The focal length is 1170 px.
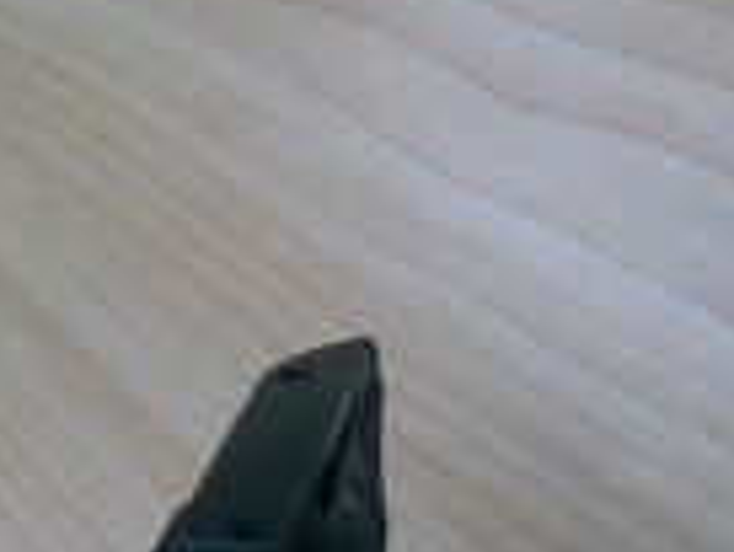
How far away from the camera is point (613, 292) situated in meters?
0.156

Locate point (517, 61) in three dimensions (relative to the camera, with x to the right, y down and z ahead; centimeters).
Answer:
(2.4, -3.3, 18.1)

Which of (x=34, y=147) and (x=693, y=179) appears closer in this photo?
(x=693, y=179)

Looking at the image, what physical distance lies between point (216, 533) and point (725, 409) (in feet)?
0.291

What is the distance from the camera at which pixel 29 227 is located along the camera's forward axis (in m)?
0.191

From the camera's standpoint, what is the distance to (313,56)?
0.633 feet

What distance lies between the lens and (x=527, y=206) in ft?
0.546

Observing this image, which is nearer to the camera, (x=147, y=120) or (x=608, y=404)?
(x=608, y=404)

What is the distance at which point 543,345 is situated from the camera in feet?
0.507

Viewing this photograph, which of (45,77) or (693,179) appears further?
(45,77)

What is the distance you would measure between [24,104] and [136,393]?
0.207ft

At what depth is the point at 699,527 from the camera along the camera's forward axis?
136mm

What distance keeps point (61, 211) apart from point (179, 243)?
0.074ft

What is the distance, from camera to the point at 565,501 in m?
0.143

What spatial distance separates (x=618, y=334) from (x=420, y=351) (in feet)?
0.089

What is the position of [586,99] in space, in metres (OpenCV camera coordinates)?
(0.033, -0.026, 0.173)

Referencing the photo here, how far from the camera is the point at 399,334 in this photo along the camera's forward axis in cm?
16.2

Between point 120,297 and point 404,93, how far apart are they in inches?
2.08

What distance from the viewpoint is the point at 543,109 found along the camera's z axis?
0.572ft

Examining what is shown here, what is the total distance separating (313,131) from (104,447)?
2.25 inches

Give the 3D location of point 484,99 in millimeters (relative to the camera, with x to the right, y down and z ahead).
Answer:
(18, -27, 178)
